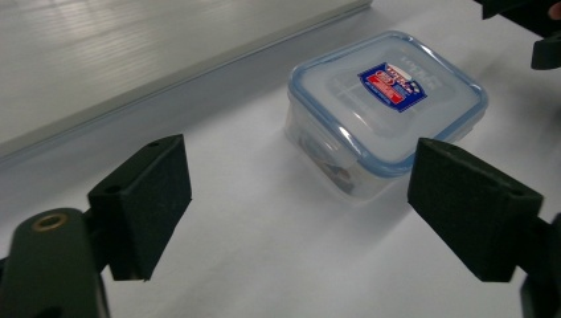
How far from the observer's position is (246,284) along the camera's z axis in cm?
15.1

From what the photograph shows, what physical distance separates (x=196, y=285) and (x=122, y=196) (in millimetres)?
98

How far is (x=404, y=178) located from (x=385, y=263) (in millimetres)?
67

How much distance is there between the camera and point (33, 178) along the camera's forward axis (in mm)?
163

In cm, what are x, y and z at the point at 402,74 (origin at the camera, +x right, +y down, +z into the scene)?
(8.1, -5.6, 18.9)

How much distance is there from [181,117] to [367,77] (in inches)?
5.10

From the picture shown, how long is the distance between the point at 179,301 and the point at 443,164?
0.133 meters

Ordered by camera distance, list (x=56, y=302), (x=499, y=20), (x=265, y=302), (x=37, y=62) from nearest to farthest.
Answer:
(x=56, y=302) → (x=265, y=302) → (x=37, y=62) → (x=499, y=20)

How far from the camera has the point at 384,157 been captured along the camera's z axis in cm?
15.0

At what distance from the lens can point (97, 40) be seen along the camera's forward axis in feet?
0.709

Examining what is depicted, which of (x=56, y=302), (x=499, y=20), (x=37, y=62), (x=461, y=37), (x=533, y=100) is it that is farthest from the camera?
(x=499, y=20)

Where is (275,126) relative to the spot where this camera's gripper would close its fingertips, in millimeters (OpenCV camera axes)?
(-8, -20, 108)

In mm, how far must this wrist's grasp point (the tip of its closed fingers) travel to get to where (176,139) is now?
41

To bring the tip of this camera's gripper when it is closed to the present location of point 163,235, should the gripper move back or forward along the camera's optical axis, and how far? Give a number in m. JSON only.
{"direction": "back", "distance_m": 0.022}

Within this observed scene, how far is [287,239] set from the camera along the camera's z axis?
16.8cm

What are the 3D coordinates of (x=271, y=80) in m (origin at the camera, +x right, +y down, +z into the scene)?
(-0.007, -0.067, 0.244)

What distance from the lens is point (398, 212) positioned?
0.191m

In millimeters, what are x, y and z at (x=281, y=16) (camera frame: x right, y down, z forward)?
(0, -137, 275)

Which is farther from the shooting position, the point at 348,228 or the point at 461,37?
the point at 461,37

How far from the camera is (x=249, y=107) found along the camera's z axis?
0.221m

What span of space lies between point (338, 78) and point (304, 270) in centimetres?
11.5

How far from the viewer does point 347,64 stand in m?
0.186

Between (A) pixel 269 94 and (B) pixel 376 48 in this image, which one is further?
(A) pixel 269 94

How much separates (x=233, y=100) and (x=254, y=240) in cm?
11.2

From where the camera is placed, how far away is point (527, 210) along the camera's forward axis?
0.068 meters

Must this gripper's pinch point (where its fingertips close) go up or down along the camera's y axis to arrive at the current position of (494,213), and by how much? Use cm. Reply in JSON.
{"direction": "down", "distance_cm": 1.9}

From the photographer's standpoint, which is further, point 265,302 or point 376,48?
point 376,48
